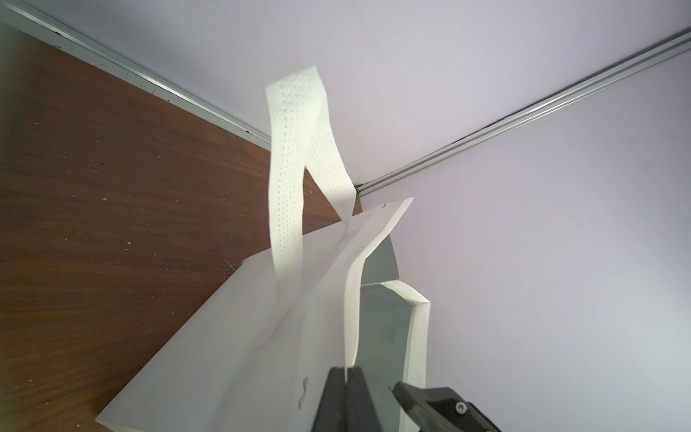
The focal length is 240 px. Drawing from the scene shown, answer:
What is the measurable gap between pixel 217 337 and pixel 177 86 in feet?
1.259

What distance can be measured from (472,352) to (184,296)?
701 millimetres

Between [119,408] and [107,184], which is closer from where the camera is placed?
[119,408]

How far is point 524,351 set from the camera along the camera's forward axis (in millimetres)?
607

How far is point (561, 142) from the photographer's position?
61.5cm

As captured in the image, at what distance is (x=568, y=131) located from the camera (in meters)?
0.609

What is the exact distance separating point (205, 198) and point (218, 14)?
0.777ft

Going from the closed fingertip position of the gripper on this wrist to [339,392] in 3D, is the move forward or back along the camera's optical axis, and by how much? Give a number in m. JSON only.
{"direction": "back", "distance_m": 0.018}

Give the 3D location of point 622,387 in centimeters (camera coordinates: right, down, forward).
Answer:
(59.5, 31.7, 51.4)

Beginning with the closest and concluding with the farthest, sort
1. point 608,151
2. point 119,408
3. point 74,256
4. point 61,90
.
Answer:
1. point 119,408
2. point 74,256
3. point 61,90
4. point 608,151

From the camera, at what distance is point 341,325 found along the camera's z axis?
104 millimetres

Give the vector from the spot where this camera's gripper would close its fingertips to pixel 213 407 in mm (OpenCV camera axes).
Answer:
(-91, 65, 72)

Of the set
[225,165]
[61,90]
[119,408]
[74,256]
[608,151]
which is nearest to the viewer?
[119,408]

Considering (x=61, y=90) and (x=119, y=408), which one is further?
(x=61, y=90)

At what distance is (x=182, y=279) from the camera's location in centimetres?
32.5

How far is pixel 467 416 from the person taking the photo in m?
0.159

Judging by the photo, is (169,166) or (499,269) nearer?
(169,166)

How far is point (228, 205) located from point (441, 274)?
0.607 meters

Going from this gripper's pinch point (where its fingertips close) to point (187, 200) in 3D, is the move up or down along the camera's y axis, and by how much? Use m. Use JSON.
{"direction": "up", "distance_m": 0.089}

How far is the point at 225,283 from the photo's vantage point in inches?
13.80

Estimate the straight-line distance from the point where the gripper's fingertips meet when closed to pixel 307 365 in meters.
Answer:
0.030

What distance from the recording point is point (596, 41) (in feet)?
1.599

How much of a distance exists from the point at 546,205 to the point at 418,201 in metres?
0.326

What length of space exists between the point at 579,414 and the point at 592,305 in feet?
0.764

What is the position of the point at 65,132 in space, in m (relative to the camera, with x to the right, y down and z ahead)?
(-0.312, -0.101, 0.270)

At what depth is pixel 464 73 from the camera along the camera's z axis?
49.3 centimetres

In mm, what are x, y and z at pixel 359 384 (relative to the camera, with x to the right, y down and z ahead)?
(5, 49, 81)
